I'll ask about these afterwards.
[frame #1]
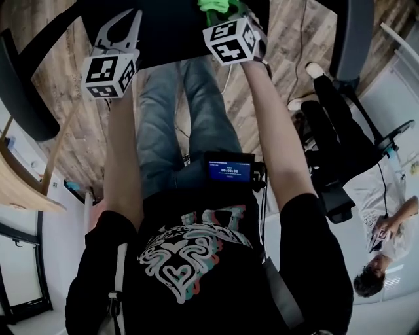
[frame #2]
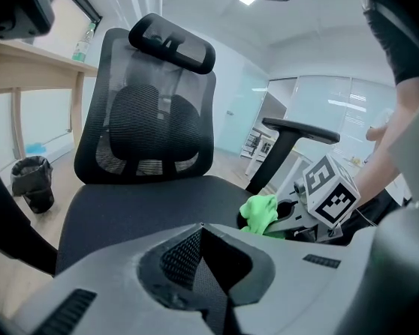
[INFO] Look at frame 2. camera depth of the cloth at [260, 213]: 8.0 in.
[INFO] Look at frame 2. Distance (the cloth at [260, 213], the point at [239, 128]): 120.5 in.
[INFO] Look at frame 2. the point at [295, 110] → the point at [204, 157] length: 100.5 in.
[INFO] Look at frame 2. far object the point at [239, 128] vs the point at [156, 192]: The point at [239, 128].
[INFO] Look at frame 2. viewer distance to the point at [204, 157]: 19.1 in.
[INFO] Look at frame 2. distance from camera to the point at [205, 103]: 18.3 in.
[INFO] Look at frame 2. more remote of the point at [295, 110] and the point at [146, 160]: The point at [295, 110].
